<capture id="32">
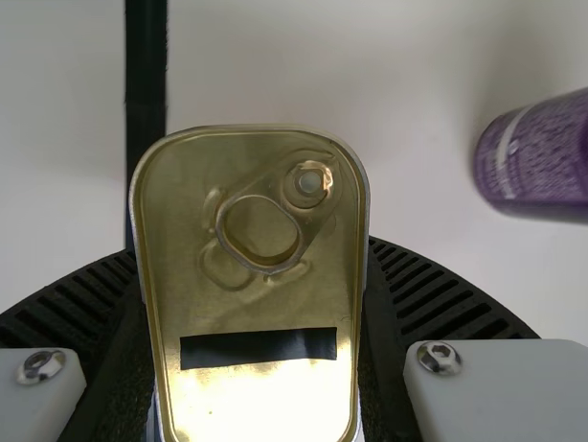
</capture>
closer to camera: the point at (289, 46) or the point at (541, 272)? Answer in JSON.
{"result": "point at (289, 46)"}

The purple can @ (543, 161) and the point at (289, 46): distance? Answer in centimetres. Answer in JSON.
{"result_cm": 12.1}

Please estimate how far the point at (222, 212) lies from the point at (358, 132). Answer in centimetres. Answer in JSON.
{"result_cm": 12.1}

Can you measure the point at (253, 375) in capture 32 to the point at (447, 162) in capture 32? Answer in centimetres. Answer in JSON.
{"result_cm": 15.2}

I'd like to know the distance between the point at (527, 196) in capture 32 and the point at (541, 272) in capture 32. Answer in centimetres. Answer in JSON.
{"result_cm": 6.8}

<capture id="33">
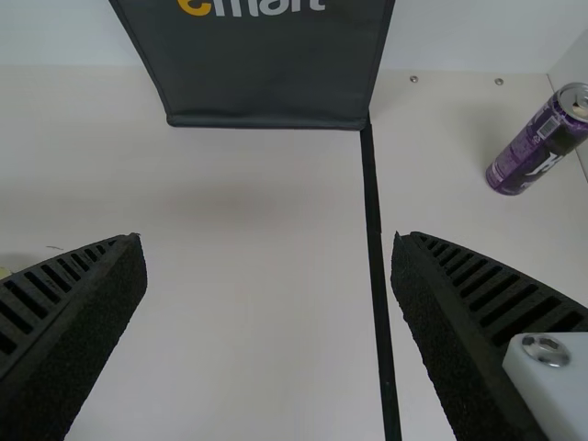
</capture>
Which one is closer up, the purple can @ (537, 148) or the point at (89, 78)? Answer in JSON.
{"result": "purple can @ (537, 148)"}

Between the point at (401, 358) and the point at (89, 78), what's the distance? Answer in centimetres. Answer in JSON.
{"result_cm": 61.7}

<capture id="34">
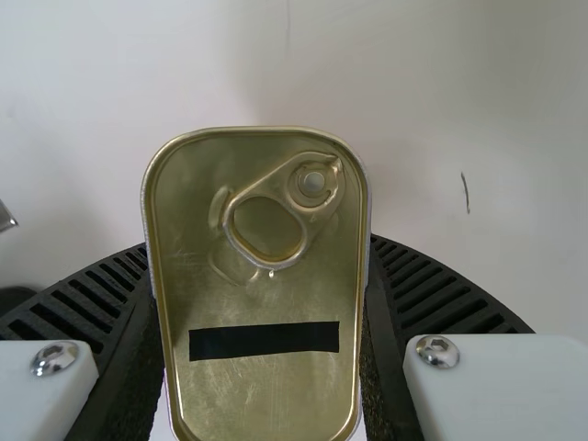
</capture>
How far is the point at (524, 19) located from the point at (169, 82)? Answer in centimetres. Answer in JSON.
{"result_cm": 17.4}

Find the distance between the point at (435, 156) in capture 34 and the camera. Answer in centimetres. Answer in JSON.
{"result_cm": 18.7}

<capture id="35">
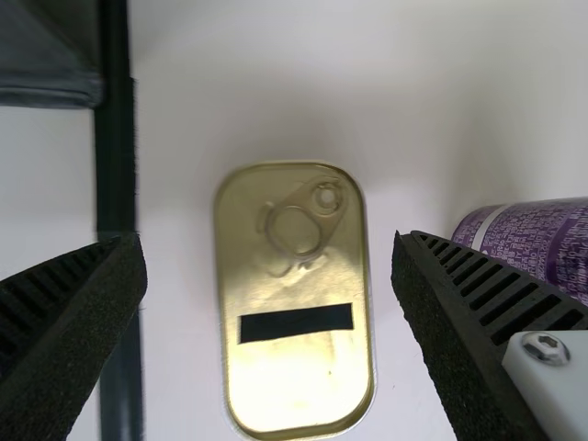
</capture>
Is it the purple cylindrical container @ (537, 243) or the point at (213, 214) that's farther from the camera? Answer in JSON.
{"result": "point at (213, 214)"}

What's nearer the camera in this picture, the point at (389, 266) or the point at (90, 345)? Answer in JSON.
{"result": "point at (90, 345)"}

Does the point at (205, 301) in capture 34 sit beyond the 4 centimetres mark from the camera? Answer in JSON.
{"result": true}

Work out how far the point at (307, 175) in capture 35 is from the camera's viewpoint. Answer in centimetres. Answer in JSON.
{"result_cm": 17.8}

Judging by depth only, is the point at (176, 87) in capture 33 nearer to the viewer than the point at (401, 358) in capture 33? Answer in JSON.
{"result": false}

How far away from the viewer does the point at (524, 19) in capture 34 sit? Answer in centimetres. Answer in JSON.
{"result_cm": 16.8}

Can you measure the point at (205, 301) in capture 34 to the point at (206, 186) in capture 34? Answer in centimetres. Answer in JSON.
{"result_cm": 2.8}

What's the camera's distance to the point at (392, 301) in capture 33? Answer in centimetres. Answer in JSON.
{"result_cm": 43.2}

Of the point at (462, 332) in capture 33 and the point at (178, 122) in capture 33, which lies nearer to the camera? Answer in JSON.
{"result": "point at (462, 332) in capture 33"}

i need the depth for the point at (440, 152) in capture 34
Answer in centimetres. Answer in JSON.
{"result_cm": 18.7}

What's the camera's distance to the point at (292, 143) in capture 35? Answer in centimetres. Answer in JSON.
{"result_cm": 17.9}

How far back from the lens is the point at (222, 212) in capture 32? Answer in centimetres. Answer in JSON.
{"result_cm": 8.4}

